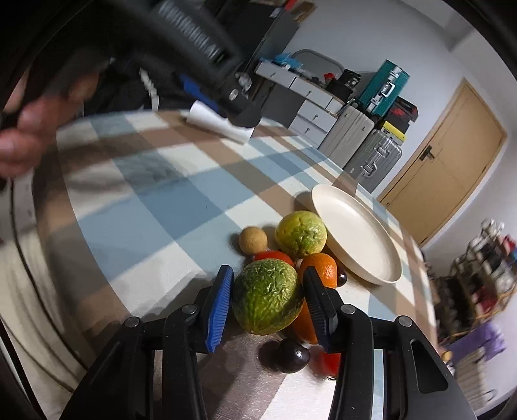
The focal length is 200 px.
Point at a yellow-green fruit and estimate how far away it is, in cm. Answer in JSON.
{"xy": [300, 233], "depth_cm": 16.9}
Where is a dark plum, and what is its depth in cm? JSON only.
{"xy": [292, 355], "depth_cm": 10.4}
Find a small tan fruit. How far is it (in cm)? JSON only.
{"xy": [252, 240], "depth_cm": 15.8}
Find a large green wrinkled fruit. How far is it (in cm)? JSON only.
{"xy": [266, 300], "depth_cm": 9.6}
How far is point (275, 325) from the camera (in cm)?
9.5
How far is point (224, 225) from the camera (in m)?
0.18
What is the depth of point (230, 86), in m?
0.10
